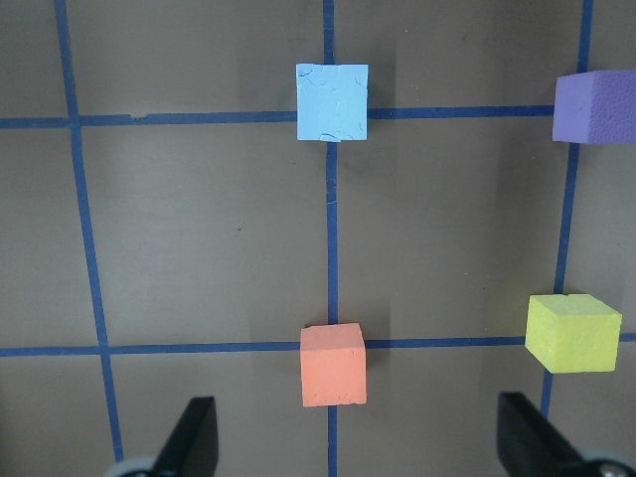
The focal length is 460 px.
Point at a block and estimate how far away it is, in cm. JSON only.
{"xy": [330, 89], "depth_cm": 37.9}
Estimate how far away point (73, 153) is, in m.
0.446
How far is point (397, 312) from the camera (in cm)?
48.7
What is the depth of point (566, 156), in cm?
45.2
